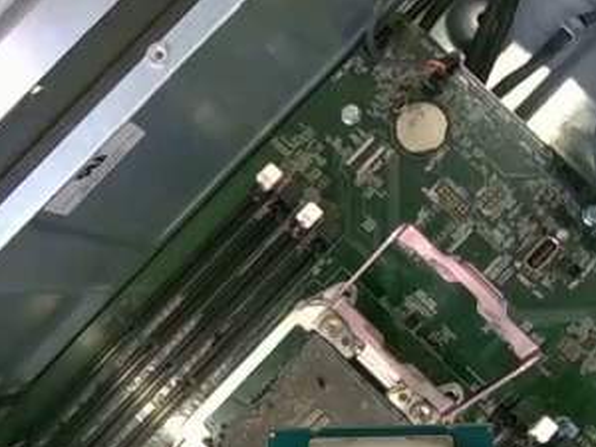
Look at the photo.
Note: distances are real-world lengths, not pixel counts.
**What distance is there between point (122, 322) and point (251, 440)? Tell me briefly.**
About 0.067 meters, straight-line.

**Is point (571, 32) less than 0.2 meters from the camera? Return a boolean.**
false

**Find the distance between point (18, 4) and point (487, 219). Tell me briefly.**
Looks like 0.216 meters.

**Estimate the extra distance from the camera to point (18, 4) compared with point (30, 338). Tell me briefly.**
0.055 meters behind.

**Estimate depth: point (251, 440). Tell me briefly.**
Close to 0.297 meters.

